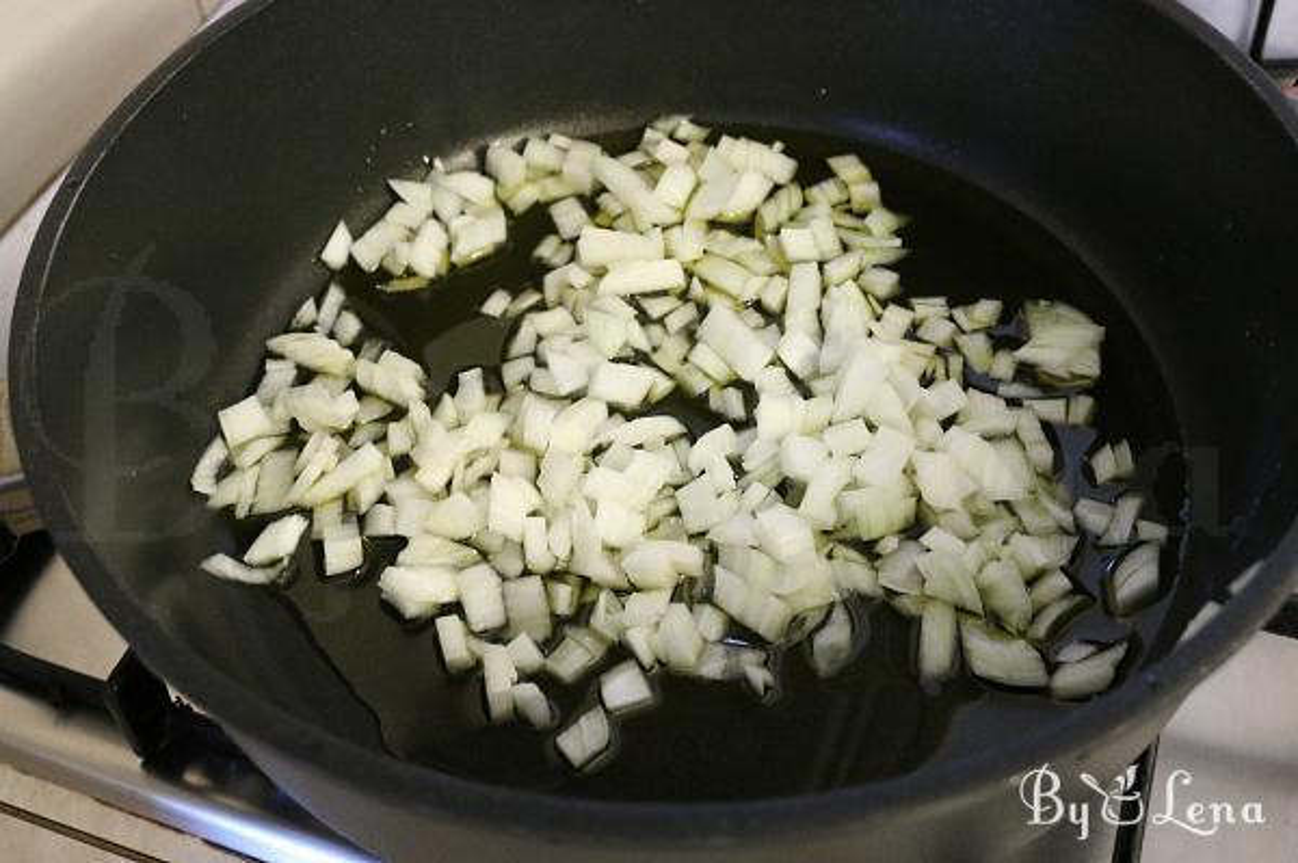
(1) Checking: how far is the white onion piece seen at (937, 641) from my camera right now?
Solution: 356 mm
